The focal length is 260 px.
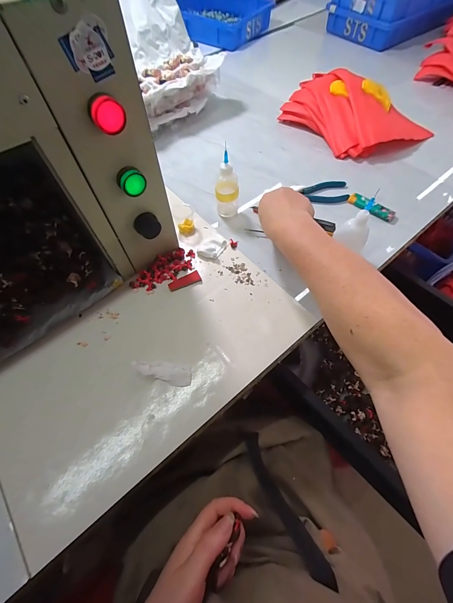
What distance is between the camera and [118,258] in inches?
14.31

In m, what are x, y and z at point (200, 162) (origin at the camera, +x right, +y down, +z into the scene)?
(-0.055, -0.297, 0.558)

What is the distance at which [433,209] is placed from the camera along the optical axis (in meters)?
0.454

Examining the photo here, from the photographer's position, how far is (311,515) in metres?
0.368

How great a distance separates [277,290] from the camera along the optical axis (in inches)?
15.23

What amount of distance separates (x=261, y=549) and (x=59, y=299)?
0.408m

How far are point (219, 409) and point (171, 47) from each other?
761 mm

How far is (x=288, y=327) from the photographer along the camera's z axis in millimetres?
356

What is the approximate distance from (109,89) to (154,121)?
0.390 metres

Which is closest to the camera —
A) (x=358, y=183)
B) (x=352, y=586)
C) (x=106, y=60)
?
(x=106, y=60)

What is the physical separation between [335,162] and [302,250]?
0.359 metres

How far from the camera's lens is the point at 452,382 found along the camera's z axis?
0.165 meters

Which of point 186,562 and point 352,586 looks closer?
point 186,562

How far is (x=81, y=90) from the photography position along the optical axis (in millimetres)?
216

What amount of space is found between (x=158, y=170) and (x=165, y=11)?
52.2cm

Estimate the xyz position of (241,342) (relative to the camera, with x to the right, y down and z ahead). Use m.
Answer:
(0.021, 0.055, 0.350)

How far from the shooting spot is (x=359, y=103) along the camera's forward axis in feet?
1.702

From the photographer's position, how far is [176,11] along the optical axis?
555 mm

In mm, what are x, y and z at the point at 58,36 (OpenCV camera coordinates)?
(-121, -191, 188)

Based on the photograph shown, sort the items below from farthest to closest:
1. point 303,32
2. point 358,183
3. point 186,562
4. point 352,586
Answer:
1. point 303,32
2. point 358,183
3. point 352,586
4. point 186,562

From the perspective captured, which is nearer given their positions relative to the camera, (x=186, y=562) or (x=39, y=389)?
(x=186, y=562)

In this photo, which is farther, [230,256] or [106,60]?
[230,256]

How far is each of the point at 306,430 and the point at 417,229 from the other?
39.6 cm
